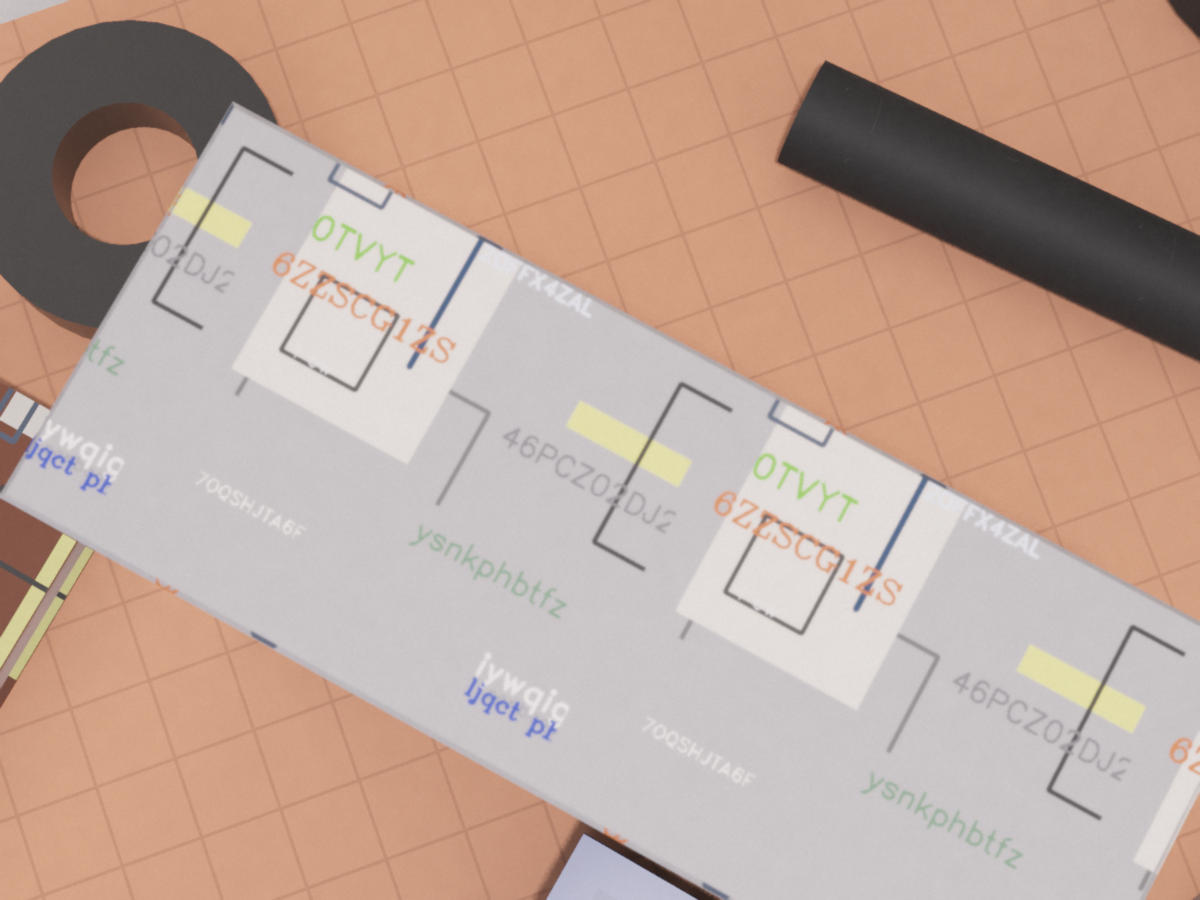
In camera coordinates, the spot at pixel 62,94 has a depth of 0.526 m.
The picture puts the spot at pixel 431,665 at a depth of 0.316 m.
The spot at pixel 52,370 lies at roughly 0.536 m from the camera.
